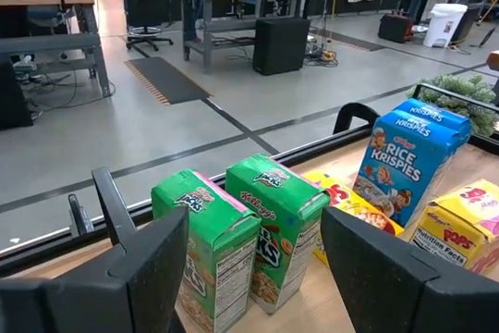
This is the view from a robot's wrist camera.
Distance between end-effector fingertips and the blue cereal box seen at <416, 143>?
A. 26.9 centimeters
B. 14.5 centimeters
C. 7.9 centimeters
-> A
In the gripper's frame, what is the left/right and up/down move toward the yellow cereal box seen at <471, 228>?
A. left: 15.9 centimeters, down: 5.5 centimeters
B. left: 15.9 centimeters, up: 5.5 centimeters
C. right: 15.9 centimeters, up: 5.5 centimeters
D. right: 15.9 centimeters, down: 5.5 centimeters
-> D
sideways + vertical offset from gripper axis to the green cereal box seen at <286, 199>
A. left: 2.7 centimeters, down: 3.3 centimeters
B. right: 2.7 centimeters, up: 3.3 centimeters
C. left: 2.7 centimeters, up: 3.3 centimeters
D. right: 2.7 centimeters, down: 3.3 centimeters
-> D
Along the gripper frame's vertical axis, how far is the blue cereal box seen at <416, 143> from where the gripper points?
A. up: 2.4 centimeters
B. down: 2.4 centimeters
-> B
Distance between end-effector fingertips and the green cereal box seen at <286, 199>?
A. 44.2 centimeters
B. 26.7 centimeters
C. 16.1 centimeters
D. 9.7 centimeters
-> D
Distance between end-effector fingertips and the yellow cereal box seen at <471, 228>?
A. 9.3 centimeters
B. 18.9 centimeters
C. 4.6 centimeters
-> B
